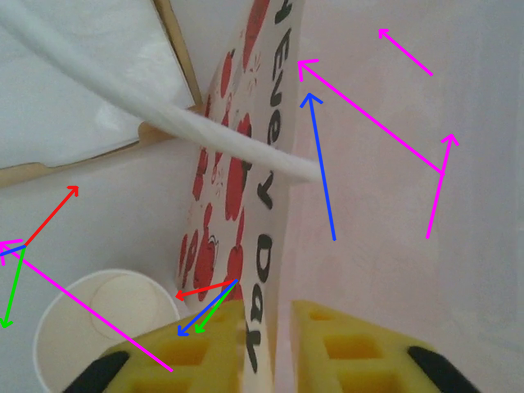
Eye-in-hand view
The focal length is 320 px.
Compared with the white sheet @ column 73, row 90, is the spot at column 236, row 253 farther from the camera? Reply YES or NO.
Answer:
NO
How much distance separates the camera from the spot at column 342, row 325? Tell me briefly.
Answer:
Depth: 7.3 cm.
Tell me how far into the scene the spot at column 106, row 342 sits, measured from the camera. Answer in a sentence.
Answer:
It's about 29.7 cm away.
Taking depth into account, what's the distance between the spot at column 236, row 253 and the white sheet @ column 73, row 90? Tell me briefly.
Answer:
roughly 25.8 cm
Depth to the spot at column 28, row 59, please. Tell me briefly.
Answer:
Depth: 28.4 cm.
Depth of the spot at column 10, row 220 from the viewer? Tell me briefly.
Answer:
Maybe 28.6 cm.
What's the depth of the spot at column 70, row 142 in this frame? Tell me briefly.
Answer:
29.1 cm.
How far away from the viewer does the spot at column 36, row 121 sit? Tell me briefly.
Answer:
Depth: 28.2 cm.
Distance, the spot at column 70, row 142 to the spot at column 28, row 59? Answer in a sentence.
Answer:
It's about 8.1 cm.
